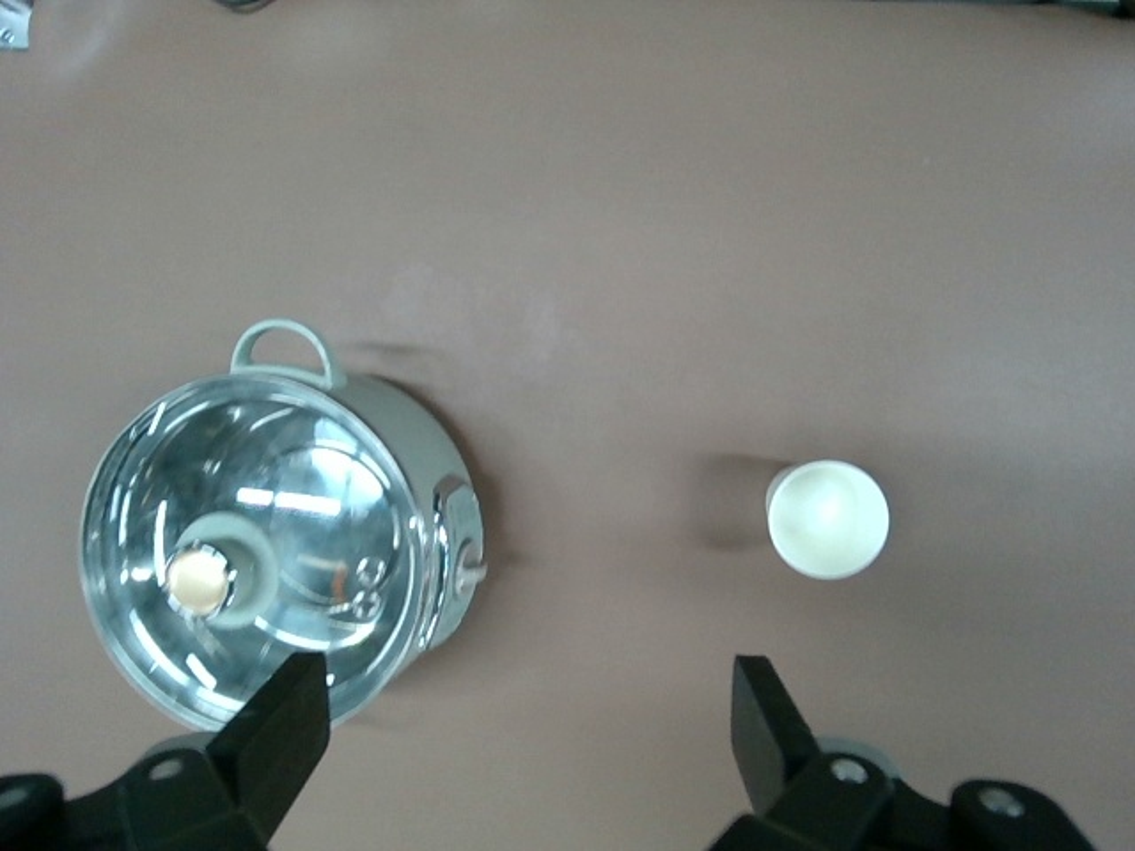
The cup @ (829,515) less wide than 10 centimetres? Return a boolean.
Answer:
True
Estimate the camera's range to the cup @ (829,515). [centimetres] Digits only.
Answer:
46.7
